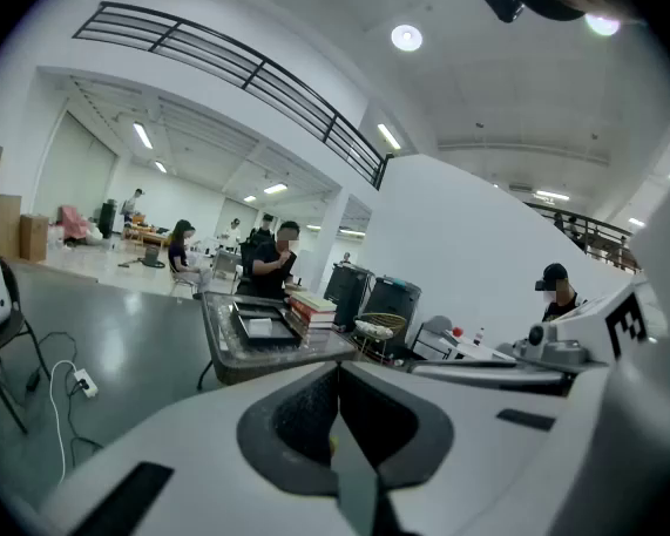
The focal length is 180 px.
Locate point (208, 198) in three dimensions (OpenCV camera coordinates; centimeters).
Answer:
(-381.1, -214.5, 452.3)

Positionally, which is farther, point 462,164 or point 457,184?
point 462,164

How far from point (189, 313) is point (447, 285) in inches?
132.37

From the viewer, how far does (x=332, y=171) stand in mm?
2803

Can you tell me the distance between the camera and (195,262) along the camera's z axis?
2.990 metres

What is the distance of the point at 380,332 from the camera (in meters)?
1.630

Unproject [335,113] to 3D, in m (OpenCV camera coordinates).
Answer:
(0.011, -2.799, 2.643)

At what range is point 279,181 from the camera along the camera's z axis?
12.558 ft

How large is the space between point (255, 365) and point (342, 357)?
1.298 feet

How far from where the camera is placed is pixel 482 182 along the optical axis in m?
2.200

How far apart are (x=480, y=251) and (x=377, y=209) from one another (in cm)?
208.9

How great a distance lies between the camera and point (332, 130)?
2765 millimetres

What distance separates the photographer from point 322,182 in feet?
11.589

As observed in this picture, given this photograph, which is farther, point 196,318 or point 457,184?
point 457,184

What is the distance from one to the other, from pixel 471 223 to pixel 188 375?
3622mm

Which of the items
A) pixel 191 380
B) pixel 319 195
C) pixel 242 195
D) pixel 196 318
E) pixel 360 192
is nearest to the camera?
pixel 191 380

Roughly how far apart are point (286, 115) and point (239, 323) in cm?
288.2

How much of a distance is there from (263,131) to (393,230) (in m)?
2.584

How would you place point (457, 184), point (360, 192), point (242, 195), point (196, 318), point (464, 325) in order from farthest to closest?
1. point (242, 195)
2. point (360, 192)
3. point (457, 184)
4. point (464, 325)
5. point (196, 318)

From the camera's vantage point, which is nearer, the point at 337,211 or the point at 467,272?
the point at 467,272

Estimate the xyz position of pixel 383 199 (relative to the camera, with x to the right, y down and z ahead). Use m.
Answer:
(0.988, -1.407, 3.483)

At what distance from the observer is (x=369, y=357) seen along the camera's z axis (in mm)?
2048

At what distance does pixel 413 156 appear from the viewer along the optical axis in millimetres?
3192
